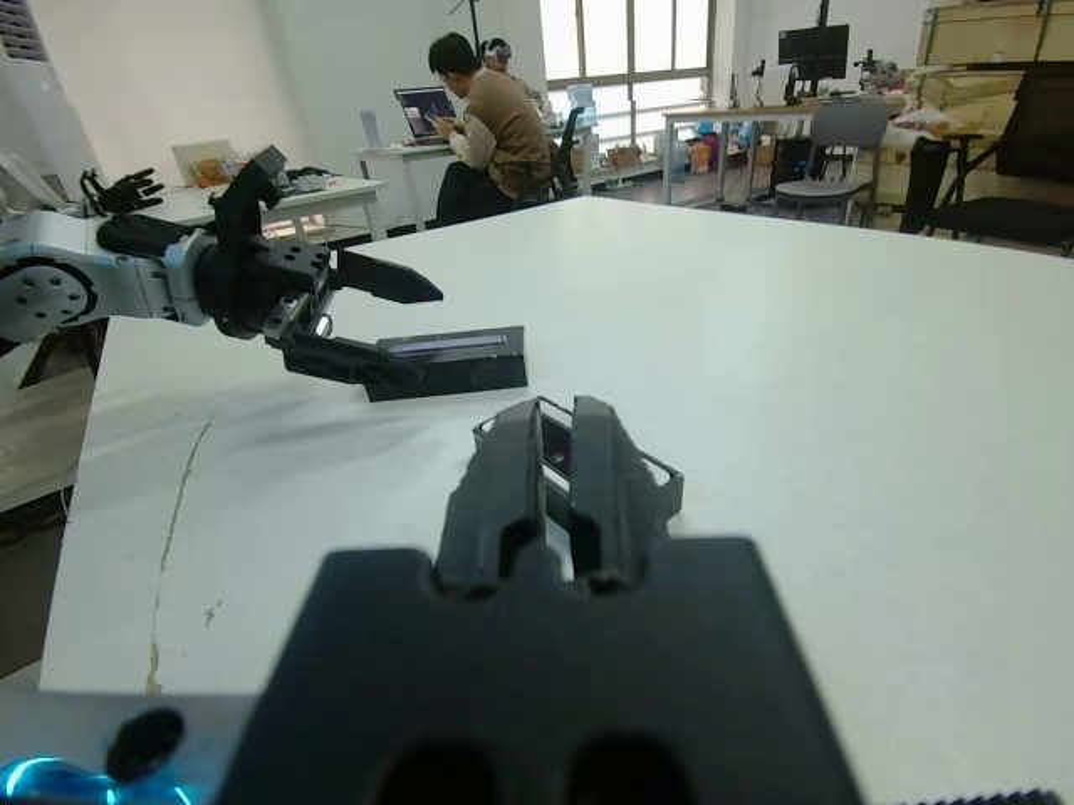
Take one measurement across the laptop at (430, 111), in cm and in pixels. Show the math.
Actual span ~ 27.5 cm
Edges: (408, 121), (450, 104)
Span in pixels = sqrt((450 - 408)**2 + (121 - 104)**2) = 45 px
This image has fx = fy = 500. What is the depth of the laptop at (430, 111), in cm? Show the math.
Distance = focal length * actual span / span in pixels = 500 * 27.5 / 45 = 305.6 cm
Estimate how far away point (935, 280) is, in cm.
48.7
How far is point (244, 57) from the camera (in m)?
2.752
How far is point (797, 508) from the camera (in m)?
0.230
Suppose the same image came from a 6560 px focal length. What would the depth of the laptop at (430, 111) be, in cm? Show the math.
Distance = focal length * actual span / span in pixels = 6560 * 27.5 / 45 = 4008.9 cm
